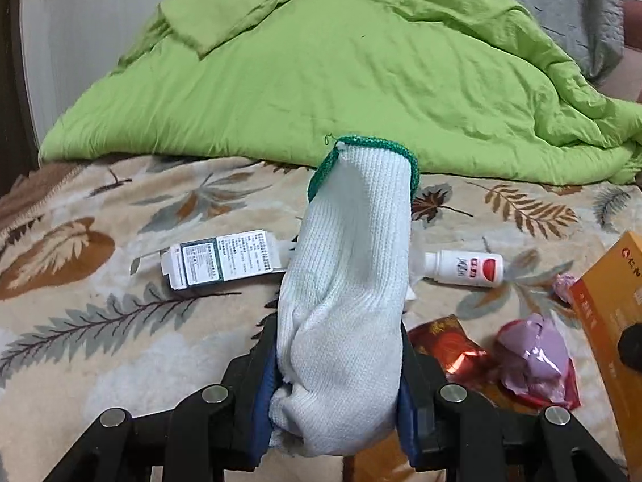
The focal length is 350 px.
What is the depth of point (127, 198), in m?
0.387
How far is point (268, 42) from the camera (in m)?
0.509
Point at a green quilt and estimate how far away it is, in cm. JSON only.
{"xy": [348, 74], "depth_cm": 52.9}
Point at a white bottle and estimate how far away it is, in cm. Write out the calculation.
Pixel: (468, 269)
Opposite edges: (462, 285), (465, 251)
Apparent size = √((465 − 462)² + (285 − 251)²) = 34 px
Actual size ≈ 2.9 cm
Distance = focal length × actual size ÷ apparent size = 350 × 2.9 ÷ 34 = 29.9 cm
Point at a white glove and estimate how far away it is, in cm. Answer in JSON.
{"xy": [348, 307], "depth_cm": 9.2}
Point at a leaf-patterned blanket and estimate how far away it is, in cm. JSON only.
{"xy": [70, 313], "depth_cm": 23.0}
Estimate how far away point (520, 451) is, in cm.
6.2
